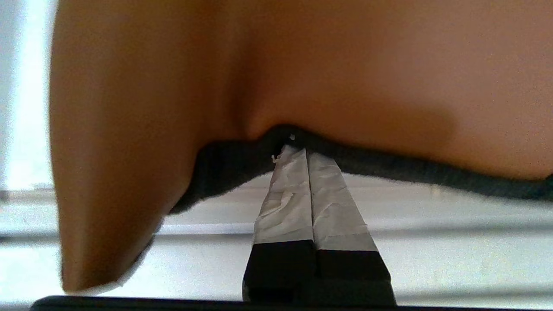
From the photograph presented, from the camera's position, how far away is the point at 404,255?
183mm

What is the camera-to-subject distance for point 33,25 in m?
0.160

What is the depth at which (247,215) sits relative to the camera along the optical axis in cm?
18.2

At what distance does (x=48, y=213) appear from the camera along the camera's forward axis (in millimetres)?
176

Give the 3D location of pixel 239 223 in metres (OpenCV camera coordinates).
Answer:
(-0.024, 0.042, 0.182)

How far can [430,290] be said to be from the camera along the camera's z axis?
7.16 inches

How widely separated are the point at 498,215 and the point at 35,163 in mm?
295

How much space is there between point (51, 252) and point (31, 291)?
0.026 m

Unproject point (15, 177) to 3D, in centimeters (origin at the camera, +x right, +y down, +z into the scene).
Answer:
(-14.9, 1.1, 15.8)

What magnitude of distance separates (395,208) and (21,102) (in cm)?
23.4

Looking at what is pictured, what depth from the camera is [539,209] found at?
0.620 feet

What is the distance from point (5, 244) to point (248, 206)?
0.487ft

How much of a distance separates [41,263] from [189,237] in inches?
3.59

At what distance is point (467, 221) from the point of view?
187mm

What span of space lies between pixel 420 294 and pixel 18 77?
10.85 inches

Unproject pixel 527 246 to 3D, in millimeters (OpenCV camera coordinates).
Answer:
(167, 59, 187)

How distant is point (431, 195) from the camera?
0.615ft

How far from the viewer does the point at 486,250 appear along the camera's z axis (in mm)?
185
